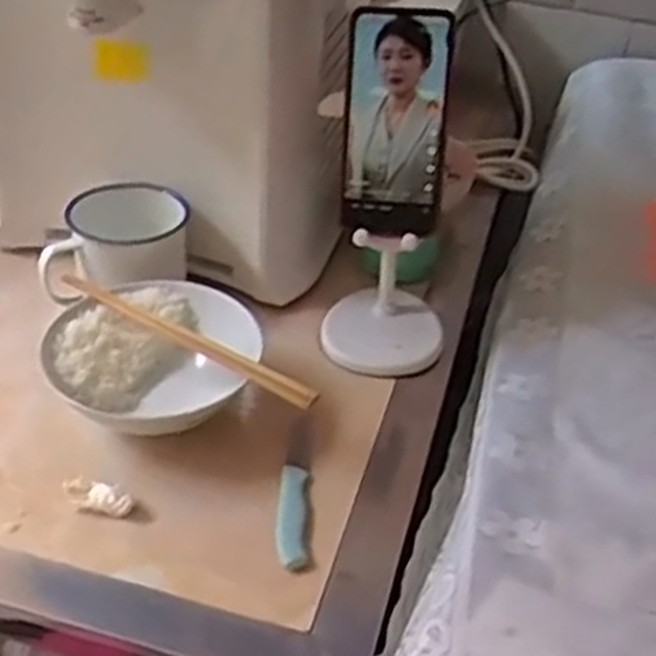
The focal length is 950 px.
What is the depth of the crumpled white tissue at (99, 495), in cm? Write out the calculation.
Edges: (62, 487), (136, 504)
Actual span ≈ 5.0 cm
Span in pixels = √((136 - 62)² + (504 - 487)²) = 76 px
Distance from the camera = focal length · actual span / span in pixels = 950 · 5.0 / 76 = 62.5 cm
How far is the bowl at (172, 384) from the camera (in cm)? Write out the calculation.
Edges: (37, 355), (263, 355)
Actual span ≈ 16.5 cm
Span in pixels = 263 - 37 = 226 px
Distance from the camera = focal length · actual span / span in pixels = 950 · 16.5 / 226 = 69.4 cm
